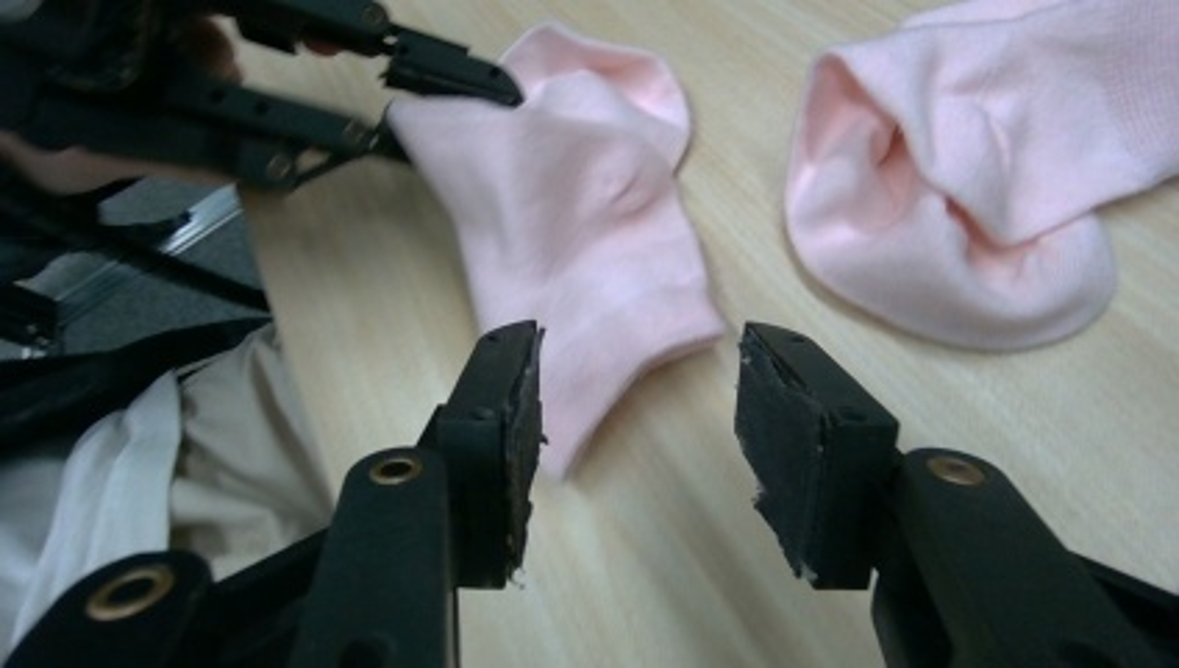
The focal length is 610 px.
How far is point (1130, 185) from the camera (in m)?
0.14
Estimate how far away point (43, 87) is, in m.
0.14
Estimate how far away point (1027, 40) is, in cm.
14.4
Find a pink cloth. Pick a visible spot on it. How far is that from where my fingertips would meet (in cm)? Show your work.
Where the fingertips would meet: at (636, 368), depth ≈ 11.2 cm
Pink cloth: at (551, 173), depth ≈ 16.5 cm
Forward = object depth - fingertip depth = 16.5 - 11.2 = 5.3 cm
Right of the fingertips ≈ -1.9 cm
Down from the fingertips ≈ -5.0 cm
Total distance = √(forward² + right² + down²) = √(5.3² + (-1.9)² + (-5.0)²) = 7.5 cm
